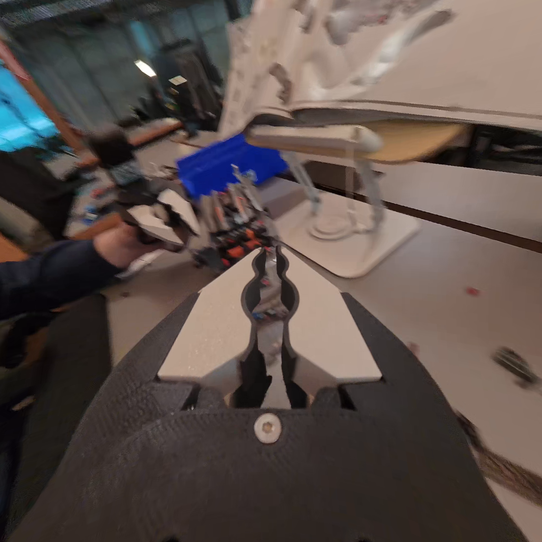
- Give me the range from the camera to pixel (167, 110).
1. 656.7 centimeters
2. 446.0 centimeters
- 2.
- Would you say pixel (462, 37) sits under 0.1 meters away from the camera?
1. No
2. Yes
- 1.
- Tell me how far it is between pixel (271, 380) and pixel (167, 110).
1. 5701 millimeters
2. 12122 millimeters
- 1.
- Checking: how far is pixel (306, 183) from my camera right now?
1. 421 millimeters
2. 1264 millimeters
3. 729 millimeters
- 1.
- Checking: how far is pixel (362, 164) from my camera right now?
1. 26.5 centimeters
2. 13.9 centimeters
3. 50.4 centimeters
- 1.
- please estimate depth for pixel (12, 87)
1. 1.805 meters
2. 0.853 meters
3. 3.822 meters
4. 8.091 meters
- 3.
